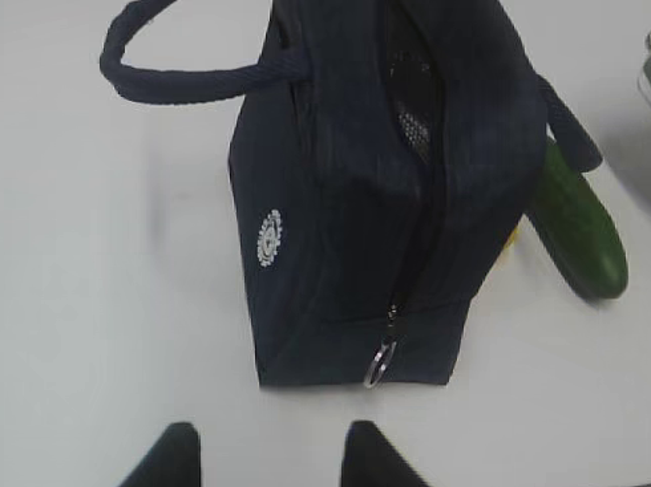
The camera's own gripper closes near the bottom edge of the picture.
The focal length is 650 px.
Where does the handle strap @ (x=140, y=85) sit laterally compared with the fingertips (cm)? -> left 6.3
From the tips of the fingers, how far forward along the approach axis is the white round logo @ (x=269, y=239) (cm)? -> 27.8
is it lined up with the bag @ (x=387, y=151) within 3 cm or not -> no
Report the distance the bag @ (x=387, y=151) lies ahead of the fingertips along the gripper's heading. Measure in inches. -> 7.7
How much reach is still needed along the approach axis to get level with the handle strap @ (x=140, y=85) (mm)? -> 241
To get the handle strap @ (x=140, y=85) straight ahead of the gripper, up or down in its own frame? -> up
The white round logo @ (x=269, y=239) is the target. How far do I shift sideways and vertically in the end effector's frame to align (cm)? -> right 0.2, down 3.6
